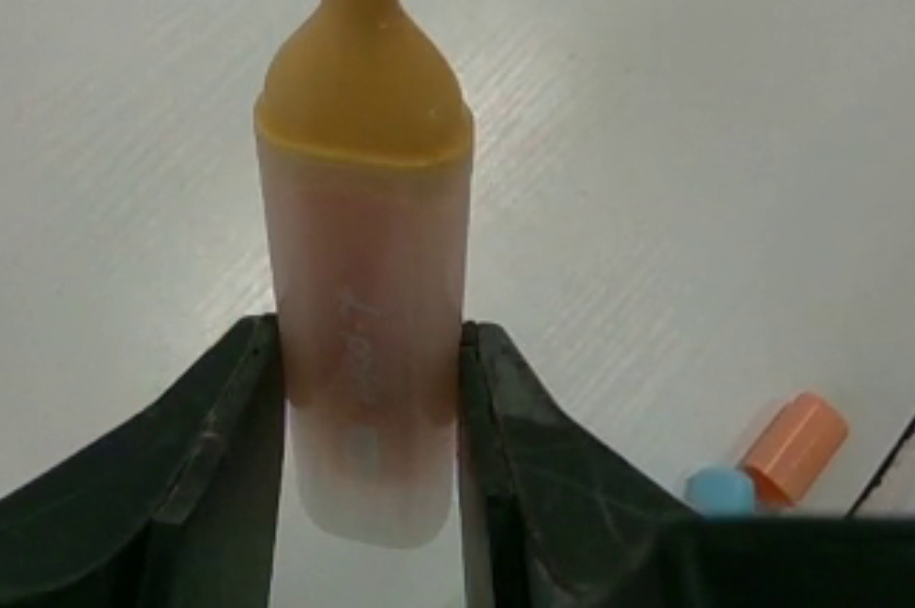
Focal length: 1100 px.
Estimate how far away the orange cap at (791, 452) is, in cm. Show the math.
Physical size ≈ 4.3 cm
Opposite edges: (758, 497), (827, 404)
Size in the image = √((827 - 758)² + (497 - 404)²) = 116 px
Depth = focal length × physical size / size in the image = 1100 × 4.3 / 116 = 40.8 cm
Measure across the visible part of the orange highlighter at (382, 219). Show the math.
Physical size ≈ 2.3 cm
Opposite edges: (270, 232), (468, 210)
Size in the image = √((468 - 270)² + (232 - 210)²) = 199 px
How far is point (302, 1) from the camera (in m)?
0.433
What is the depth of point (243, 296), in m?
0.398
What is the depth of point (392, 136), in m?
0.109
